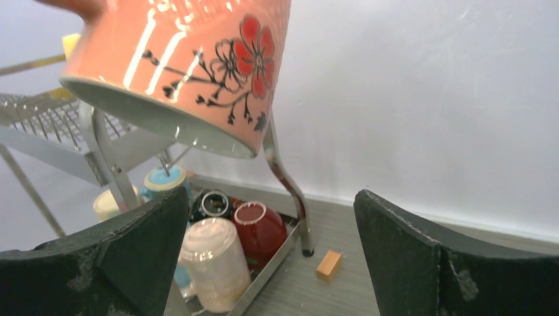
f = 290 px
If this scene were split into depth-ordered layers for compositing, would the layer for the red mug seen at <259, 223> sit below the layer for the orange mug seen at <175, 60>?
yes
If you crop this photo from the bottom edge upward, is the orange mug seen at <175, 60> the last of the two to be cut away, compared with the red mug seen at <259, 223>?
yes
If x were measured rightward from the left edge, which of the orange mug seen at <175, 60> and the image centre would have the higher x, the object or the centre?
the centre
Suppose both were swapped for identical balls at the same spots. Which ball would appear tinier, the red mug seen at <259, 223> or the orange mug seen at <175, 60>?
the red mug
